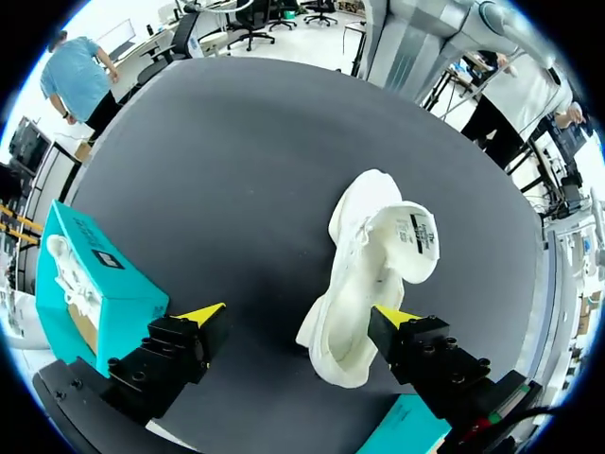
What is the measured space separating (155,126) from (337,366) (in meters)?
0.606

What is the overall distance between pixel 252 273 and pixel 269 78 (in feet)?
1.566

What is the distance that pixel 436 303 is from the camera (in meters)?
0.267

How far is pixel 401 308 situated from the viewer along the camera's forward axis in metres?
0.266

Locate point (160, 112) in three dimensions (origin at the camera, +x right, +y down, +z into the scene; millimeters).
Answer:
(-388, -331, 375)

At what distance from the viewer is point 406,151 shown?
347 millimetres

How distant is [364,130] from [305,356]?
41.9 centimetres

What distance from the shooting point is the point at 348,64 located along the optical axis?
5.213 ft

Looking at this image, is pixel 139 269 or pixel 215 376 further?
pixel 139 269

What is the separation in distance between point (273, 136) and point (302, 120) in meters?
0.071

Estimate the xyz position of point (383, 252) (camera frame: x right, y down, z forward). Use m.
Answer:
(0.092, 0.022, 0.208)

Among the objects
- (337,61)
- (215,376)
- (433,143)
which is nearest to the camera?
(215,376)

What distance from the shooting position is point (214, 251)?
0.283 m

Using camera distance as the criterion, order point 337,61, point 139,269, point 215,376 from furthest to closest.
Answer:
1. point 337,61
2. point 139,269
3. point 215,376

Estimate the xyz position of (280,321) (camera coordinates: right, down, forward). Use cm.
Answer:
(-2.8, 12.5, 25.9)

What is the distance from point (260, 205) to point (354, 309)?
203 mm

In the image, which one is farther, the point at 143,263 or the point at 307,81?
the point at 307,81

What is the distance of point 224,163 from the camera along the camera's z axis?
1.064ft

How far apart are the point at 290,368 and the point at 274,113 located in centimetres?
46.2

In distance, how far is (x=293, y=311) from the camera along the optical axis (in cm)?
26.3

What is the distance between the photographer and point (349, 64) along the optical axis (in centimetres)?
159.2

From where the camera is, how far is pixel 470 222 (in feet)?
1.020

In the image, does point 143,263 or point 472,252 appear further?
point 472,252
